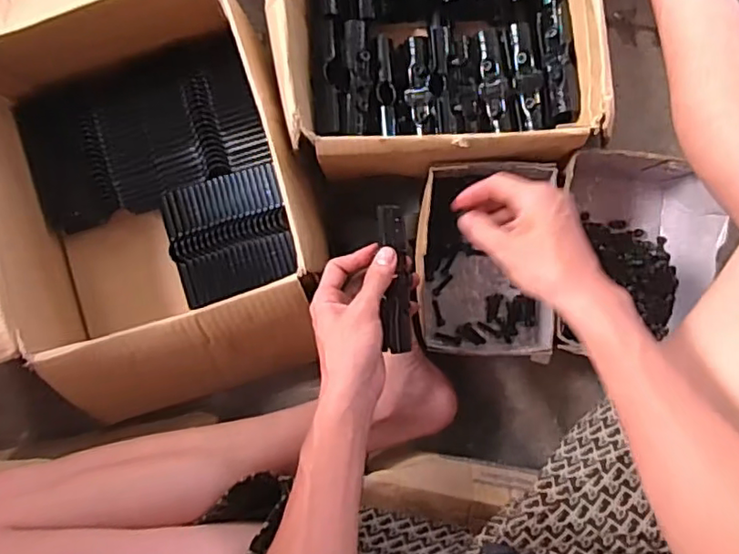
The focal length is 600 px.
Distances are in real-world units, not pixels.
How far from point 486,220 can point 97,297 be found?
467 mm

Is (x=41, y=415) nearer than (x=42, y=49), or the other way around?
(x=42, y=49)

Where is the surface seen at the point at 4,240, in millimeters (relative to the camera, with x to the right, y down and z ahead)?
(-361, -37, 611)

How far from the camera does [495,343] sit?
2.266 ft

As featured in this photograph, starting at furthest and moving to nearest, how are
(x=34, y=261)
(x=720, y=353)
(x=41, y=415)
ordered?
(x=41, y=415) → (x=34, y=261) → (x=720, y=353)

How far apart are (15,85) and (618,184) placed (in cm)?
68.7

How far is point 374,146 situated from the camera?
0.58 meters

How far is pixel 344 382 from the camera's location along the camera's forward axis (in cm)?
47.4

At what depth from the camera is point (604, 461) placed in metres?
0.48

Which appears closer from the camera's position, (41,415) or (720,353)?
(720,353)

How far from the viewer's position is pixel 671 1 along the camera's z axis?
2.020 ft

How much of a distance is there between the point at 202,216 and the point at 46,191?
0.19 metres

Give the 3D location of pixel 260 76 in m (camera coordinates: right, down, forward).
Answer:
(-0.108, -0.199, 0.602)

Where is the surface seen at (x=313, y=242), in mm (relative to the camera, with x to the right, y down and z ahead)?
(-56, -35, 610)

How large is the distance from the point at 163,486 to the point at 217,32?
45.4cm

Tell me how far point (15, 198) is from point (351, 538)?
503 mm

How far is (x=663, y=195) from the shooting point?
0.69 m

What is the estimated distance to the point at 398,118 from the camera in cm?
66.2

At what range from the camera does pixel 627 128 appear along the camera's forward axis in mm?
716

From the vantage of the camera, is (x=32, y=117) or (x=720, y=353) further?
(x=32, y=117)

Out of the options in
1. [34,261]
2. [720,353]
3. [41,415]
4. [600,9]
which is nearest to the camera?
[720,353]

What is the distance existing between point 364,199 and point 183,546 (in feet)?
1.31

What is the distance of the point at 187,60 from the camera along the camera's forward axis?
2.214ft
